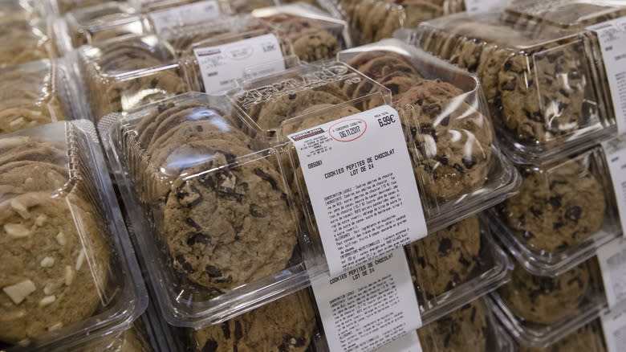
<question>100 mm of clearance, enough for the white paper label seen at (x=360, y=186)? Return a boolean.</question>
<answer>true</answer>
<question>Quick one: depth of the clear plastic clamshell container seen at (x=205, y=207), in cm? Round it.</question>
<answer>about 46 cm</answer>
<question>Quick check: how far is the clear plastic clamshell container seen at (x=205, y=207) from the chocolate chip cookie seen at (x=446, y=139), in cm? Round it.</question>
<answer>about 19 cm</answer>
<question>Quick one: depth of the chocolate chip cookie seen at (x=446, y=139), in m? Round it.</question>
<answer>about 0.52 m</answer>
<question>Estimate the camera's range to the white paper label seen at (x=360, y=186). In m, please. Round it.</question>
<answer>about 0.48 m</answer>
